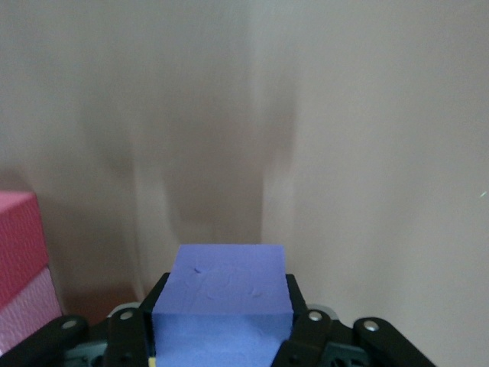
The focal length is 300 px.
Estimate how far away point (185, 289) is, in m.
0.127
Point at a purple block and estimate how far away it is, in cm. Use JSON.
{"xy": [223, 309], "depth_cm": 11.6}
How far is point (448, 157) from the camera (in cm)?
21.9
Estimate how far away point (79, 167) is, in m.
0.212
